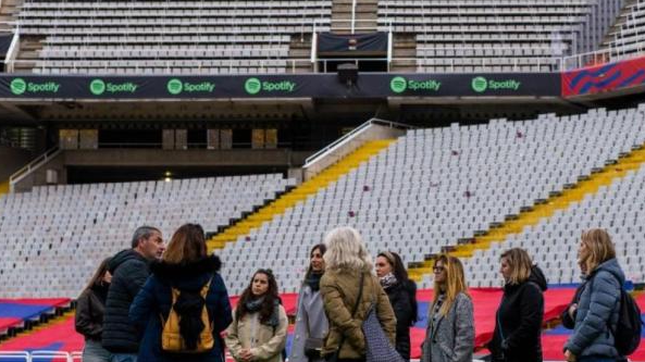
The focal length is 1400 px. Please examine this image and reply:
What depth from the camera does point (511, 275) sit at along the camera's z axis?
10.1 metres

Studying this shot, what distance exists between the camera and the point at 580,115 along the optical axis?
113ft

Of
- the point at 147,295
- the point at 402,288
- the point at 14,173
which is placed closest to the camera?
the point at 147,295

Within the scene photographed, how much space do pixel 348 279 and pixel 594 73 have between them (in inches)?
1120

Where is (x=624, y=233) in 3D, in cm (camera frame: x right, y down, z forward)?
(587, 101, 2756)

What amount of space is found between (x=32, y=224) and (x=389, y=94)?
32.7ft

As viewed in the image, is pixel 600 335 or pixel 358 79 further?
pixel 358 79

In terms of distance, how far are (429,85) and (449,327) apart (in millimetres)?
26935

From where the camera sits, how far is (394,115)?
133 feet

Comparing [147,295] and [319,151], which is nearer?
[147,295]

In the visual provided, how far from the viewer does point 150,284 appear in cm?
822

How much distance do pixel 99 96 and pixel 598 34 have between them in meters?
14.3

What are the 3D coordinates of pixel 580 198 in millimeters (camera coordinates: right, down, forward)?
(5506, 368, 30234)

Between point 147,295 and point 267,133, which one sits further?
point 267,133

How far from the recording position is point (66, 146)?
4152 cm

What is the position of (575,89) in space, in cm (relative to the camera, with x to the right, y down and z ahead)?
(654, -236, 3643)

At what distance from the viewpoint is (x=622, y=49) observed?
123 ft

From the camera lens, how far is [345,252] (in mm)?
8657

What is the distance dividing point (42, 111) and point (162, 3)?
5.12 m

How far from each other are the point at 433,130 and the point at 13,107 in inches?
481

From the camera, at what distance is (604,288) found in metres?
9.07

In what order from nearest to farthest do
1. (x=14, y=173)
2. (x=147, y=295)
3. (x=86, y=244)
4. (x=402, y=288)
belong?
(x=147, y=295) < (x=402, y=288) < (x=86, y=244) < (x=14, y=173)

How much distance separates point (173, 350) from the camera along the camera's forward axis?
26.6ft
